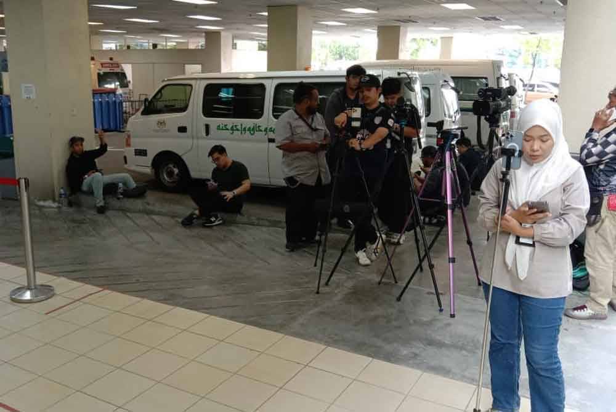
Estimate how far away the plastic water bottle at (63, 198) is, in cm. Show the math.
Edges: (63, 187), (64, 206)
True span ≈ 27.8 cm
Span in pixels = √((64 − 63)² + (206 − 187)²) = 19 px
Focal length ≈ 570 px
Distance from the camera = focal length × true span / span in pixels = 570 × 27.8 / 19 = 834.0 cm
